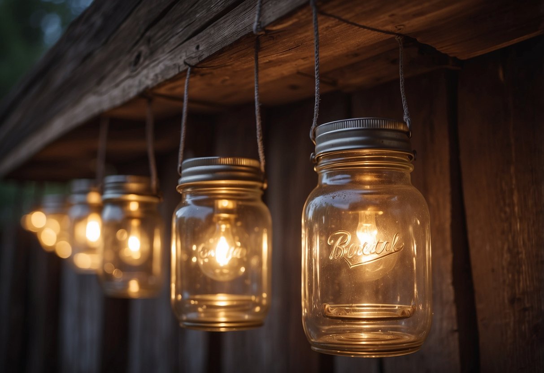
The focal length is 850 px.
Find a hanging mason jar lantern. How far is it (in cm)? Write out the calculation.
Location: (365, 243)
Edge pixels: (362, 118), (369, 356)
Size in the image = √((369 − 362)² + (356 − 118)²) = 238 px
Real size ≈ 17.5 cm
Distance = focal length × real size / size in the image = 850 × 17.5 / 238 = 62.5 cm
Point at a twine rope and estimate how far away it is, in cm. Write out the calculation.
Location: (184, 119)
Edge pixels: (178, 174), (188, 63)
Size in the image = √((188 − 178)² + (174 − 63)²) = 111 px
Real size ≈ 9.9 cm
Distance = focal length × real size / size in the image = 850 × 9.9 / 111 = 75.8 cm
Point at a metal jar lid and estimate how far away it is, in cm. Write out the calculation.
Location: (362, 135)
Edge pixels: (315, 136), (409, 134)
Size in the image = √((409 − 315)² + (136 − 134)²) = 94 px
Real size ≈ 6.7 cm
Distance = focal length × real size / size in the image = 850 × 6.7 / 94 = 60.6 cm
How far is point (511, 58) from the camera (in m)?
0.69
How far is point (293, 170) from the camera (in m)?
0.90
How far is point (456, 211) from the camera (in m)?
0.72
